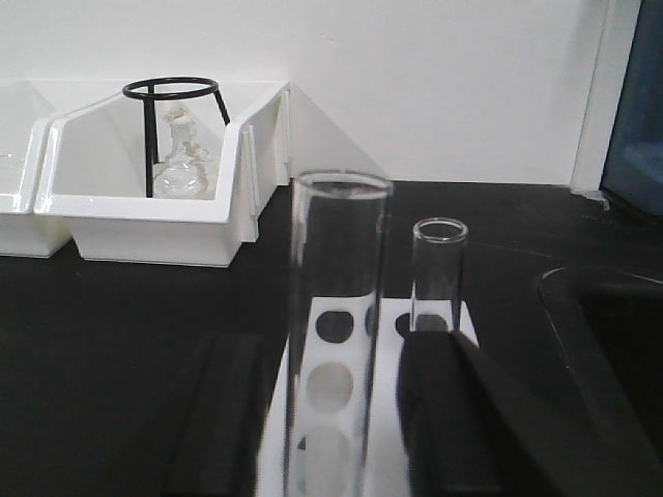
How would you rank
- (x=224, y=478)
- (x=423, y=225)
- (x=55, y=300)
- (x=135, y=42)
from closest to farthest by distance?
(x=224, y=478), (x=423, y=225), (x=55, y=300), (x=135, y=42)

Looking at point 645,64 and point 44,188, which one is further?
point 645,64

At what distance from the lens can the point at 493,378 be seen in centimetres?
8.9

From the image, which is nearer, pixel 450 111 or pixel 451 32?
pixel 451 32

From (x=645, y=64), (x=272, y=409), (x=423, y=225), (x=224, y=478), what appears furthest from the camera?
(x=645, y=64)

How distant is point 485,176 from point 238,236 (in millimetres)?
298

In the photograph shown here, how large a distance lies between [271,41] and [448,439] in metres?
0.529

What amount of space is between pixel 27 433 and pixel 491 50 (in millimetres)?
501

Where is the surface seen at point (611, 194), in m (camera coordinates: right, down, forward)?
(0.285, -0.038, 0.525)

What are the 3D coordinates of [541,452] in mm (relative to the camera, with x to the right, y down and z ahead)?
(28, 30, 69)

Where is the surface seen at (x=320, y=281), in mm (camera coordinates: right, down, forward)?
(-2, 11, 117)

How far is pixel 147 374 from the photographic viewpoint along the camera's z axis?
0.310 metres

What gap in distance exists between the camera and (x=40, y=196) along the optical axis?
0.399 metres

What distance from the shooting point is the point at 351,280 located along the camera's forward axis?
4.57 inches

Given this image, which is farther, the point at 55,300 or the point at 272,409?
the point at 55,300

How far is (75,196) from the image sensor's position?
1.304 ft

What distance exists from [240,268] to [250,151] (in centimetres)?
9.6

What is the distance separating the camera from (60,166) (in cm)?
41.0

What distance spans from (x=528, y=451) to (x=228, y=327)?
0.299m

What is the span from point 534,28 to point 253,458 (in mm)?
530

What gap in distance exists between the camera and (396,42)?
20.91 inches

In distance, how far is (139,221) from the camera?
15.32 inches

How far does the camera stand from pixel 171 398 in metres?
0.087
